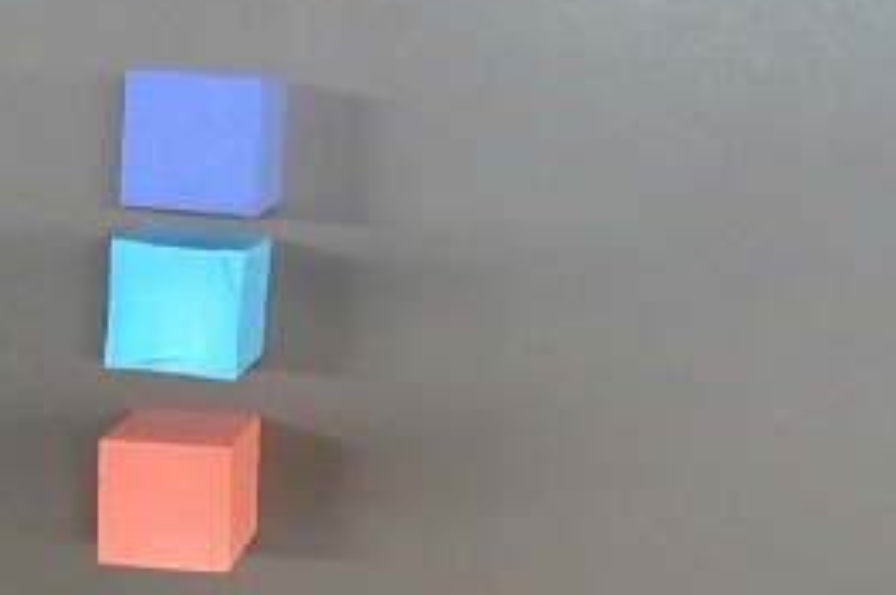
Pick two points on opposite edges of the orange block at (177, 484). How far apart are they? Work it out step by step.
True size ≈ 7.5 cm
Opposite edges: (173, 570), (181, 411)
Apparent size = √((181 - 173)² + (570 - 411)²) = 159 px
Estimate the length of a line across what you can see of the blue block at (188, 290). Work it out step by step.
True size ≈ 6.4 cm
Opposite edges: (182, 373), (193, 231)
Apparent size = √((193 - 182)² + (373 - 231)²) = 142 px
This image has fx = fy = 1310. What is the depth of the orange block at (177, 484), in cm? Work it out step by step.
Depth = focal length · true size / apparent size = 1310 · 7.5 / 159 = 61.8 cm
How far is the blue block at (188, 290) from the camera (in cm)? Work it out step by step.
Depth = focal length · true size / apparent size = 1310 · 6.4 / 142 = 59.0 cm
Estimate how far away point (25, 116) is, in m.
0.633
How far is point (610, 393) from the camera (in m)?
0.641
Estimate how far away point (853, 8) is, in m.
0.605
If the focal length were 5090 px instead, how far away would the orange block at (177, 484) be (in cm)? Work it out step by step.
Depth = focal length · true size / apparent size = 5090 · 7.5 / 159 = 240.1 cm
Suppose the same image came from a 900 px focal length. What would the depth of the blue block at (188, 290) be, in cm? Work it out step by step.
Depth = focal length · true size / apparent size = 900 · 6.4 / 142 = 40.6 cm
